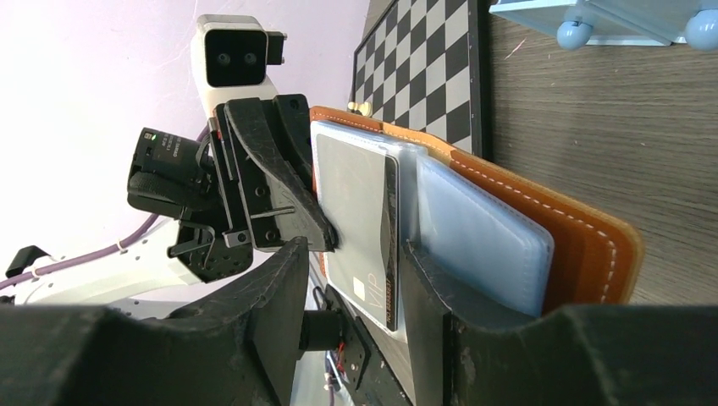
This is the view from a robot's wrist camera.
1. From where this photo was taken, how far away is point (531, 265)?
9.2 centimeters
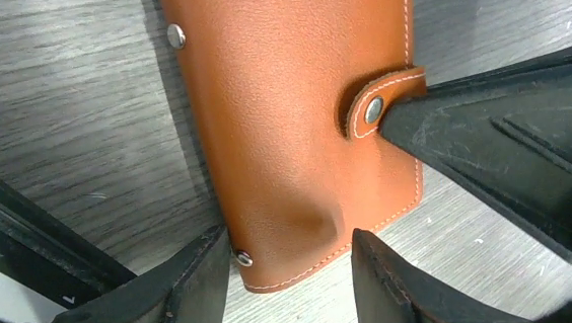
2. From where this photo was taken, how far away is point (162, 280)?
9.2 centimeters
